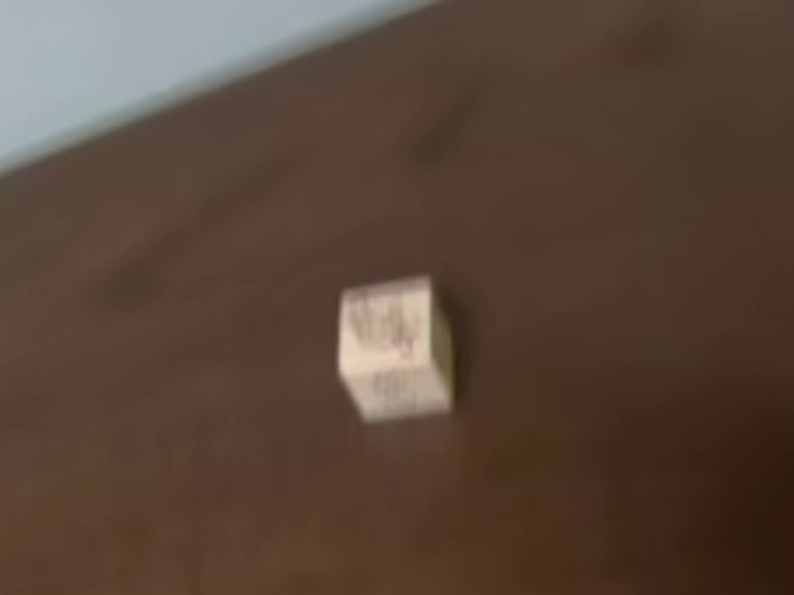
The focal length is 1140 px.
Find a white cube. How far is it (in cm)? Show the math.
Location: (397, 362)
Opposite edges: (384, 286), (405, 414)
Span in pixels = sqrt((405 - 384)**2 + (414 - 286)**2) = 130 px
Real span ~ 4.3 cm
Distance from the camera = focal length * real span / span in pixels = 1140 * 4.3 / 130 = 37.7 cm
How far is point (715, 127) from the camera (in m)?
0.396
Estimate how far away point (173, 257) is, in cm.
45.1
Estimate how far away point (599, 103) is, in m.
0.421
